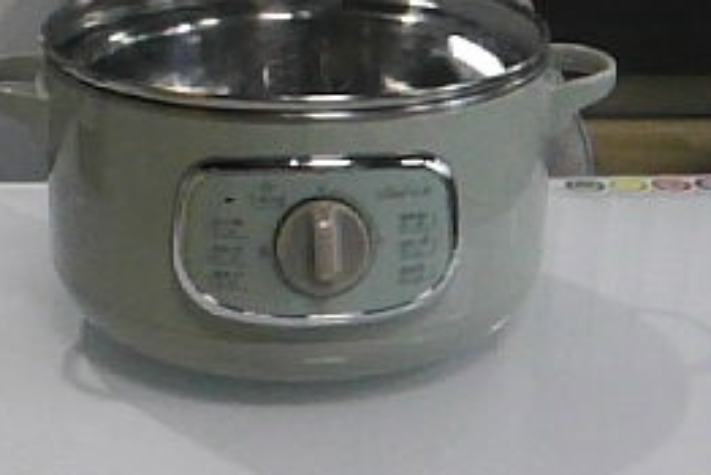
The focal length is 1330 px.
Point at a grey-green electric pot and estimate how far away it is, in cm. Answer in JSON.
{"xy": [297, 139], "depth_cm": 53.8}
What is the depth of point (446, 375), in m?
0.639
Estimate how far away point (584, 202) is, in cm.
84.3
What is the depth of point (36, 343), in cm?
66.2
